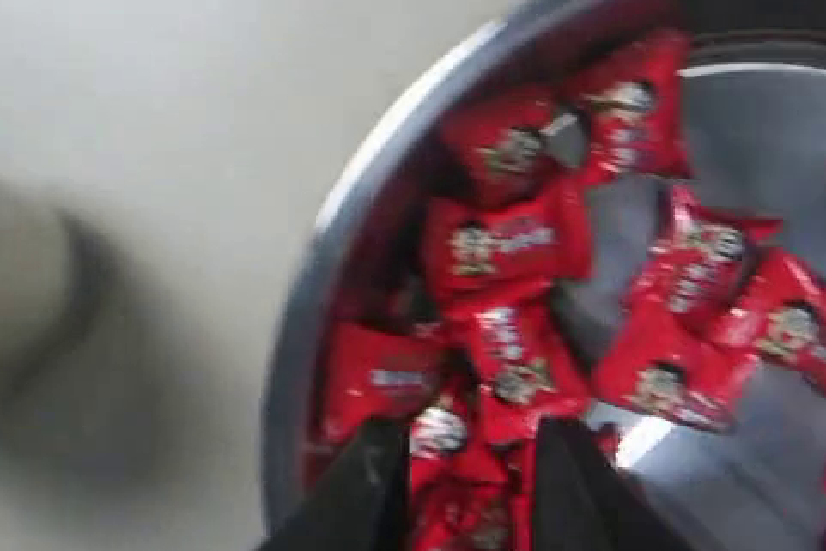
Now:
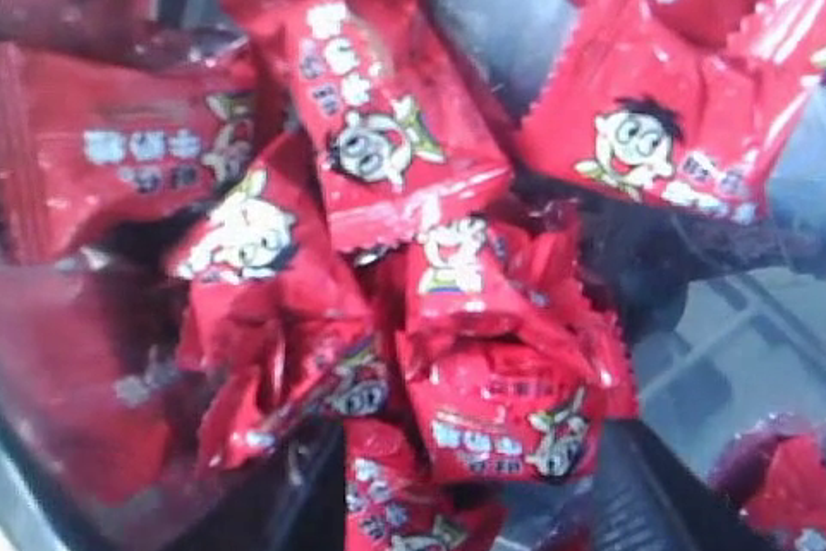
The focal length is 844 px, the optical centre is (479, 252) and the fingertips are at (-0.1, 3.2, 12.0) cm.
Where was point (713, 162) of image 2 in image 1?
[704, 398]
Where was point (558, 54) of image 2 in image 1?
[619, 336]
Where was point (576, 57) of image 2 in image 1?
[629, 338]
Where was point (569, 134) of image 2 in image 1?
[624, 379]
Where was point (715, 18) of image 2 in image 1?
[704, 323]
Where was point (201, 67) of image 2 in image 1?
[425, 338]
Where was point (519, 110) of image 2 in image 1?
[597, 365]
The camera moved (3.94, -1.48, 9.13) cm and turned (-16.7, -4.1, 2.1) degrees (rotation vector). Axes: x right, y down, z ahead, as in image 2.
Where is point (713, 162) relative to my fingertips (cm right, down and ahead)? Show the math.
Match in image 1: (704, 398)
Lens distortion: small
Without the rotation = (704, 398) rotated by (16.7, 4.1, -2.1) degrees = (770, 141)
Shift in x = 770 − 713 = 57 px
Pixels from centre = 770 − 479 = 291 px
Depth = (focal length × move right − pixels from centre × move ahead) ÷ shift = (844 × 3.94 − 291 × 9.13) ÷ 57 = (3325.36 − 2656.83) ÷ 57 = 668.53 ÷ 57 = 11.7 cm
Right of the camera = (x − centre x) × depth ÷ focal length = (713 − 479) × 11.7 ÷ 844 = 3.2 cm
Down from the camera = (y − centre y) × depth ÷ focal length = (162 − 252) × 11.7 ÷ 844 = -1.2 cm
Offset = (right, down, depth) − fingertips = (3.2, -1.2, 11.7) − (-0.1, 3.2, 12.0) = (3.3, -4.4, -0.3) cm
If I closed now, would that point be between the fingertips? no
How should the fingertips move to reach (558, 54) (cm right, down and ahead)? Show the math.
Match in image 1: (619, 336)
Lens distortion: small
Without the rotation = (619, 336) rotated by (16.7, 4.1, -2.1) degrees = (683, 80)
Shift in x = 683 − 558 = 125 px
Pixels from centre = 683 − 479 = 204 px
Depth = (focal length × move right − pixels from centre × move ahead) ÷ shift = (844 × 3.94 − 204 × 9.13) ÷ 125 = (3325.36 − 1862.52) ÷ 125 = 1462.84 ÷ 125 = 11.7 cm
Right of the camera = (x − centre x) × depth ÷ focal length = (558 − 479) × 11.7 ÷ 844 = 1.1 cm
Down from the camera = (y − centre y) × depth ÷ focal length = (54 − 252) × 11.7 ÷ 844 = -2.7 cm
Offset = (right, down, depth) − fingertips = (1.1, -2.7, 11.7) − (-0.1, 3.2, 12.0) = (1.2, -5.9, -0.3) cm
If I closed now, would that point be between the fingertips? no
